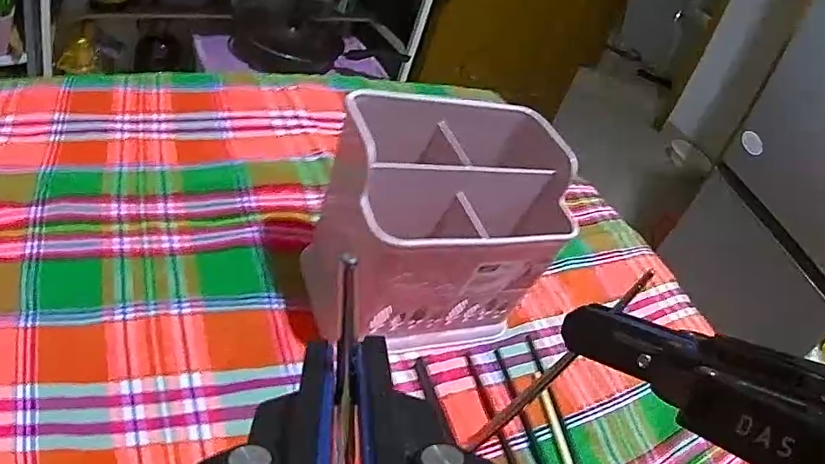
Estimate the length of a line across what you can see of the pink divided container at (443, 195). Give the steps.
Physical size ≈ 16.8 cm
Opposite edges: (426, 349), (456, 99)
Size in pixels = √((456 - 426)² + (349 - 99)²) = 252 px
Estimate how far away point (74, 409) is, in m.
0.26
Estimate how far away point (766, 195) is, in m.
0.90
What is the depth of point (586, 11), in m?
1.78
